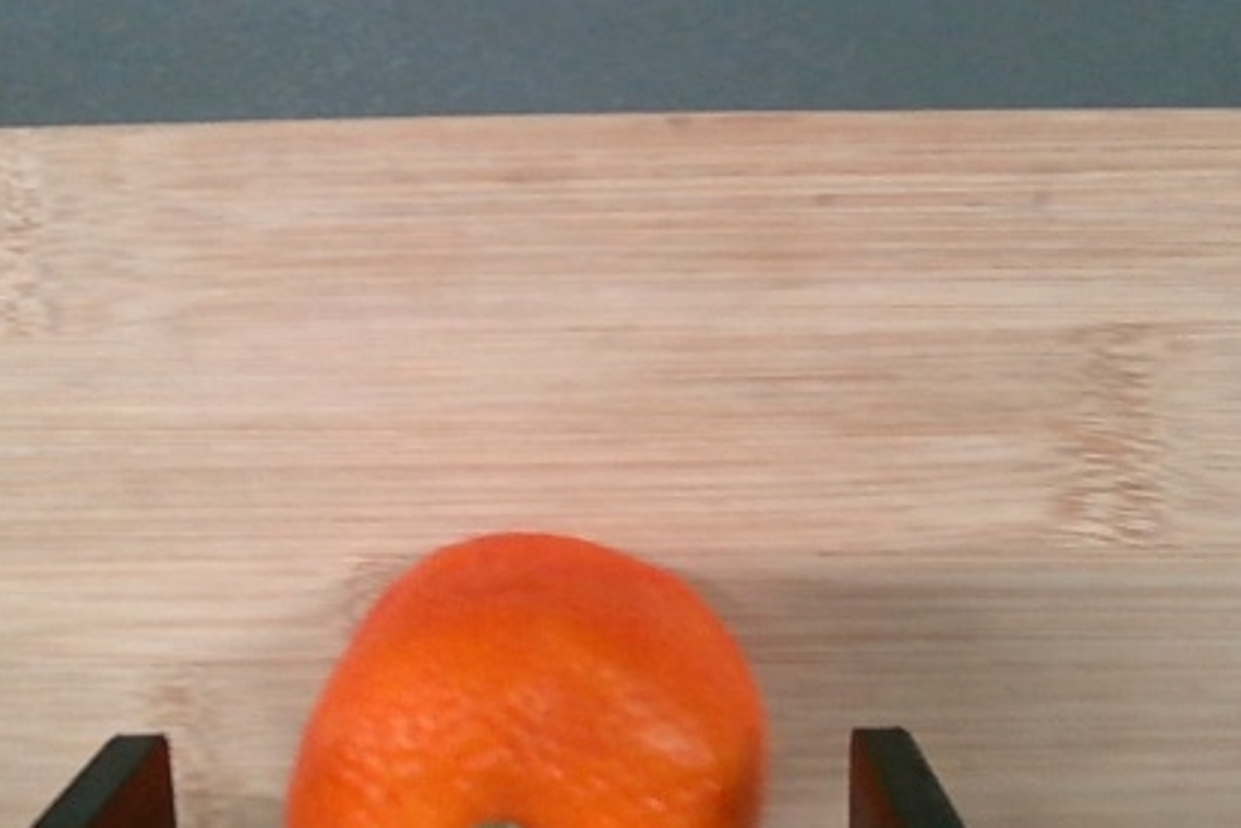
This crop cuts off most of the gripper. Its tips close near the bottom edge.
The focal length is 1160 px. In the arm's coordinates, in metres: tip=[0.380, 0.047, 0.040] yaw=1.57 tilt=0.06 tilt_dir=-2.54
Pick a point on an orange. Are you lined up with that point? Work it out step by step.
Orange: pixel (530, 781)
Where the gripper would land: (516, 806)
Error right in the picture ≈ 0.004 m
Error up in the picture ≈ 0.012 m
Picture right, in the arm's axes = (cos(yaw), sin(yaw)) = (cos(1.57), sin(1.57)) = (0.001, 1.000)
Picture up, in the arm's axes = (-sin(yaw), cos(yaw)) = (-1.000, 0.001)
Move = error right × picture right + error up × picture up = 0.004 × (0.001, 1.000) + 0.012 × (-1.000, 0.001) = (-0.012, 0.004) m
New position = tip + move = (0.380, 0.047) + (-0.012, 0.004) = (0.368, 0.051) m
Distance to move = √((-0.012)² + 0.004²) = 0.013 m
Lined up (within 0.02 m)? 0.013 < 0.02, so yes
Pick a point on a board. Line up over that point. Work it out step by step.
Board: pixel (1036, 428)
Where the gripper would land: (516, 806)
Error right in the picture ≈ 0.084 m
Error up in the picture ≈ 0.049 m
Picture right, in the arm's axes = (cos(yaw), sin(yaw)) = (cos(1.57), sin(1.57)) = (0.001, 1.000)
Picture up, in the arm's axes = (-sin(yaw), cos(yaw)) = (-1.000, 0.001)
Move = error right × picture right + error up × picture up = 0.084 × (0.001, 1.000) + 0.049 × (-1.000, 0.001) = (-0.049, 0.084) m
New position = tip + move = (0.380, 0.047) + (-0.049, 0.084) = (0.331, 0.131) m
Distance to move = √((-0.049)² + 0.084²) = 0.097 m
Lined up before the move (within 0.02 m)? 0.097 ≥ 0.02, so no
